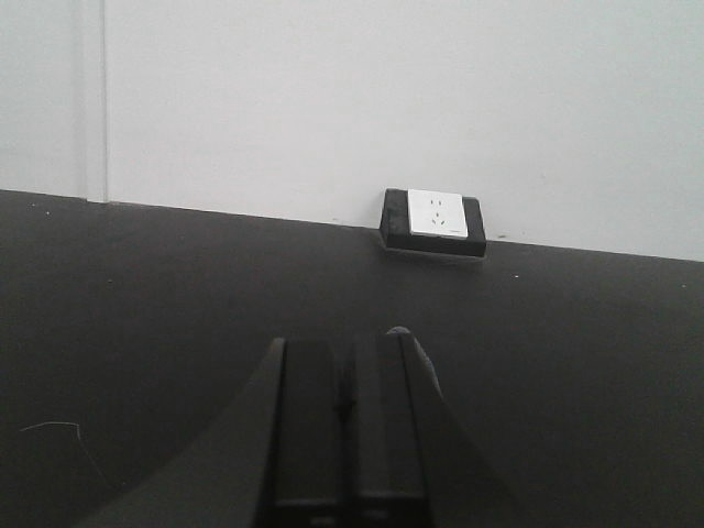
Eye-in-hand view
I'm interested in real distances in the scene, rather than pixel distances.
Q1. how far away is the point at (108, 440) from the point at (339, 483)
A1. 32.9 centimeters

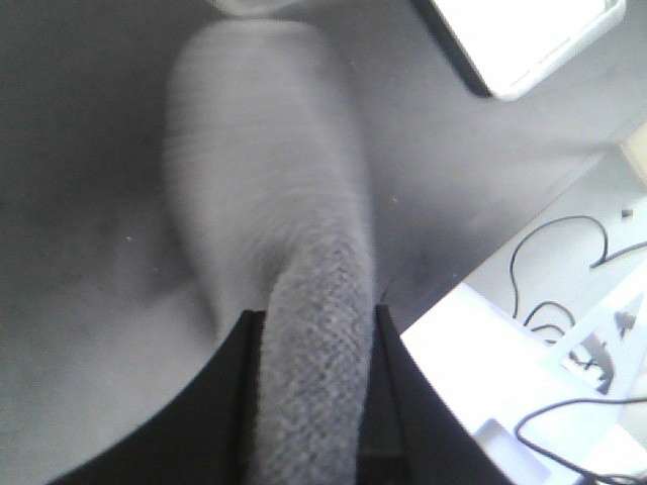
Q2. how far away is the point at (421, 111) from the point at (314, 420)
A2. 31.8 centimeters

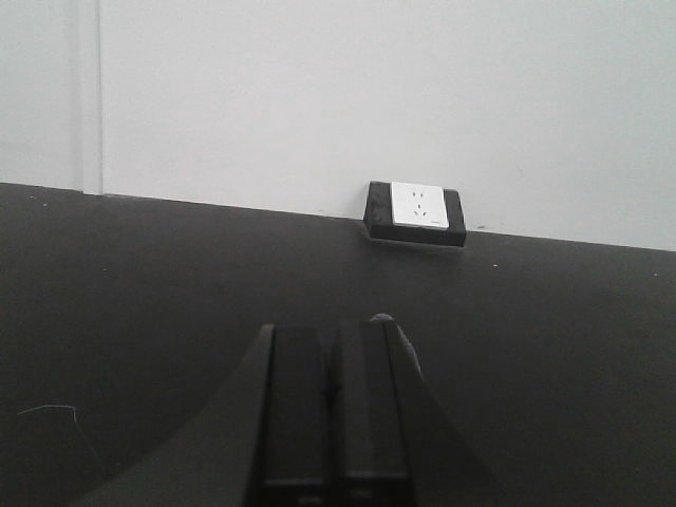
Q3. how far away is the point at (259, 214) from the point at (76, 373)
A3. 43.8 centimeters

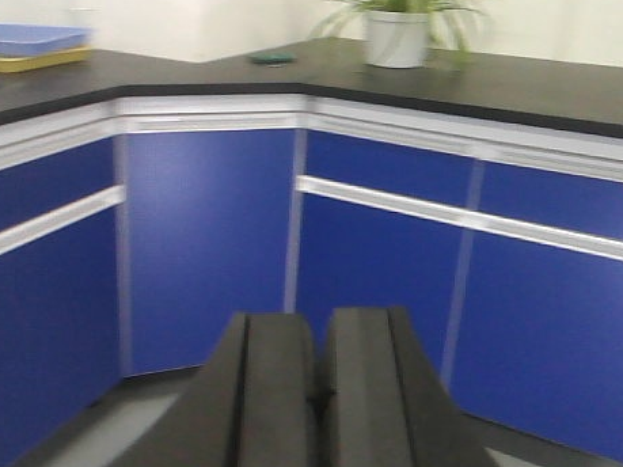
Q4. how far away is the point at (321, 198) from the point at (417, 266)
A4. 25.9 centimeters

